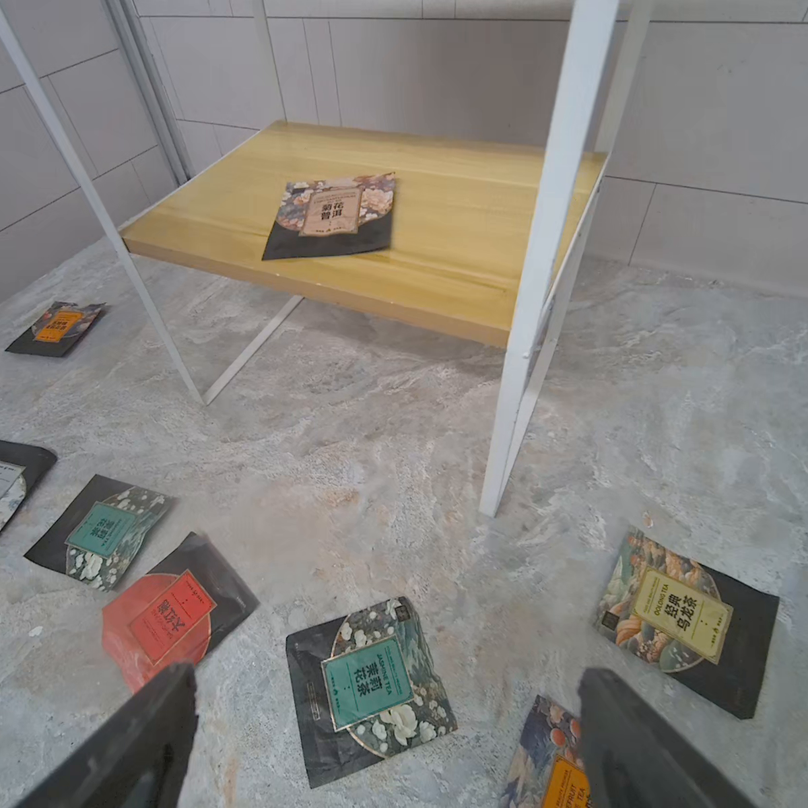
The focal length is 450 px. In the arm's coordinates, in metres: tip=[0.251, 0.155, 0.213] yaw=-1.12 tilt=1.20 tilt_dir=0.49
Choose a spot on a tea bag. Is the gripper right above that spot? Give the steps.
Tea bag: pixel (332, 213)
Where the gripper would land: (425, 799)
Error right in the picture ≈ -0.042 m
Error up in the picture ≈ 0.280 m
Picture right, in the arm's axes = (cos(yaw), sin(yaw)) = (cos(-1.12), sin(-1.12)) = (0.436, -0.900)
Picture up, in the arm's axes = (-sin(yaw), cos(yaw)) = (0.900, 0.436)
Move = error right * picture right + error up * picture up = -0.042 * (0.436, -0.900) + 0.280 * (0.900, 0.436) = (0.234, 0.160) m
Goal = tip + move = (0.251, 0.155) + (0.234, 0.160) = (0.485, 0.315) m
Length of the move = sqrt(0.234^2 + 0.160^2) = 0.283 m
Lined up (within 0.02 m)? 0.283 >= 0.02, so no
